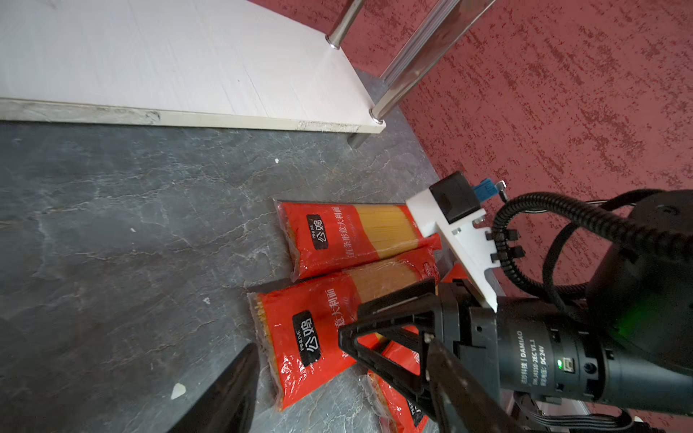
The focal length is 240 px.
The spot at (376, 402) has a depth from the camera of 240 millimetres.
In camera coordinates, the spot at (195, 135) has a depth of 272 millimetres.
Of the spot at (576, 364) and the spot at (493, 226), the one farther from the camera is the spot at (493, 226).
The camera is separated from the spot at (92, 191) by 195 millimetres.
The 3D distance between the spot at (92, 191) and the spot at (576, 364) comes to 352 millimetres.
